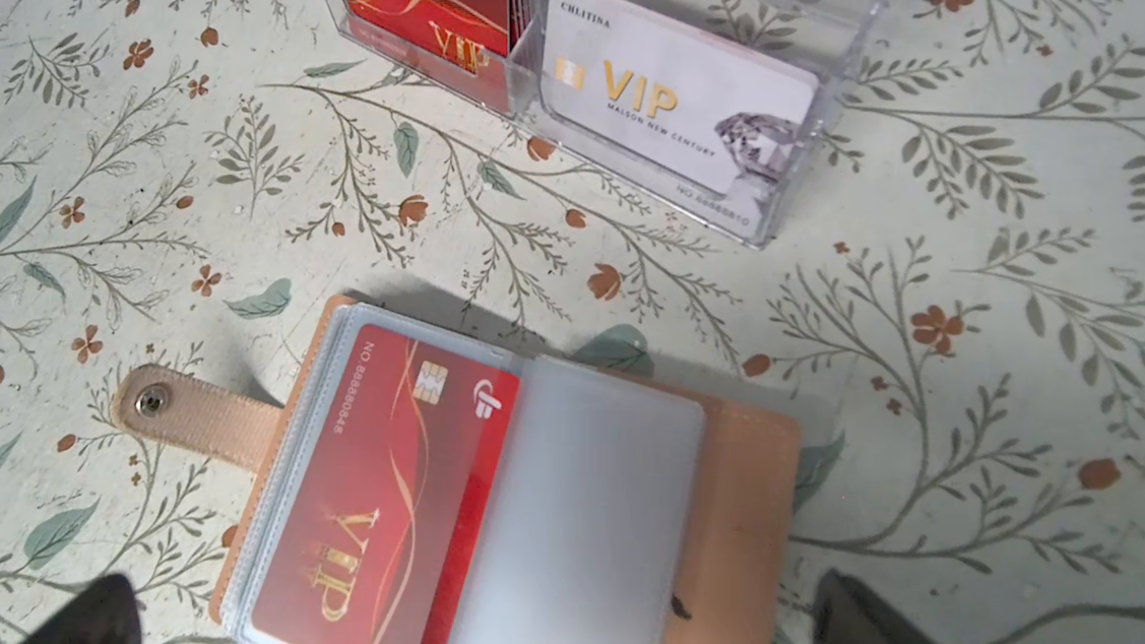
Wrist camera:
1. If some code reports x(the red VIP card seen at (x=382, y=529)) < x(the white VIP card seen at (x=687, y=98)) for this photo, which way across the image, right or left, does its x-axis run? Answer in JSON.
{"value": "right"}
2. Approaching the white VIP card seen at (x=687, y=98) to sweep it over to the red VIP card seen at (x=382, y=529): come at it from the right or left, in camera terms? Answer in JSON.
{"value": "right"}
